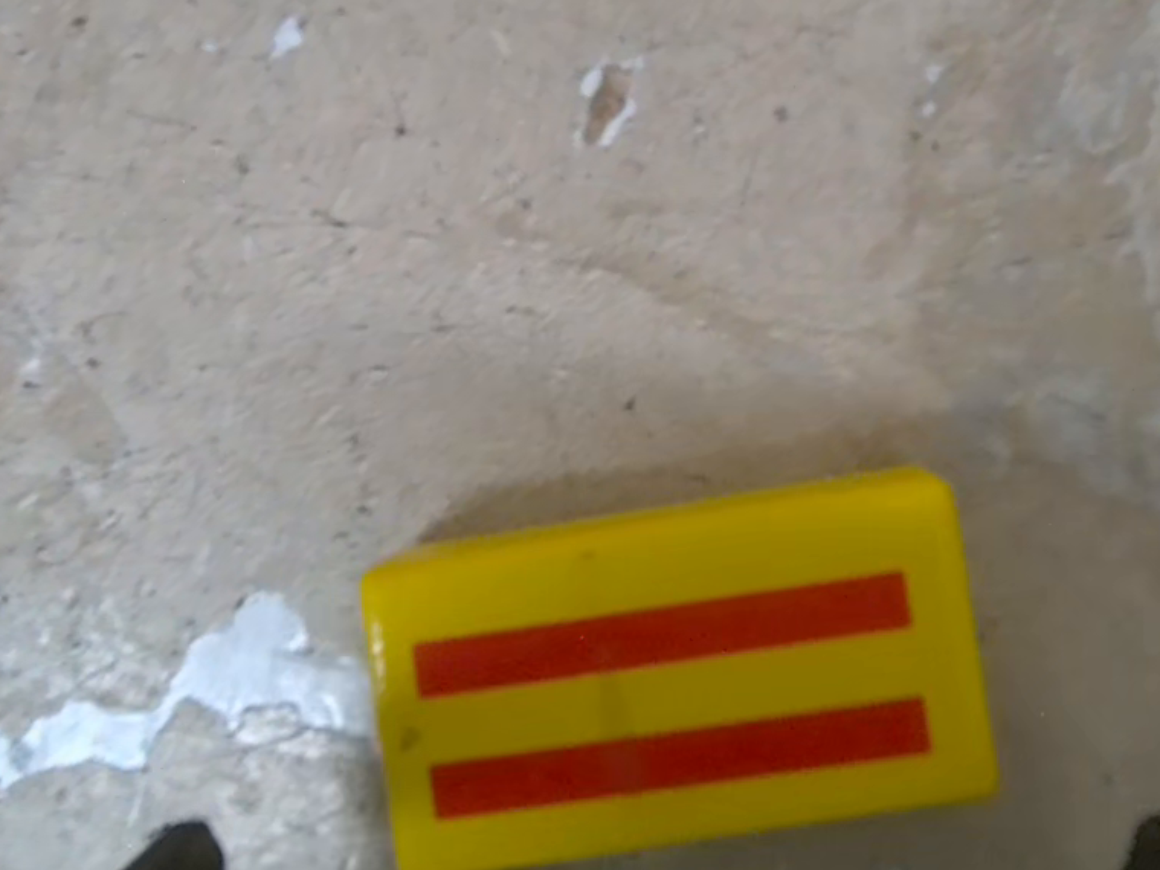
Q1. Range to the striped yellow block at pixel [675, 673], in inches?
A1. 3.8

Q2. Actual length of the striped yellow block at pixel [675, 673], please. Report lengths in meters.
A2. 0.058

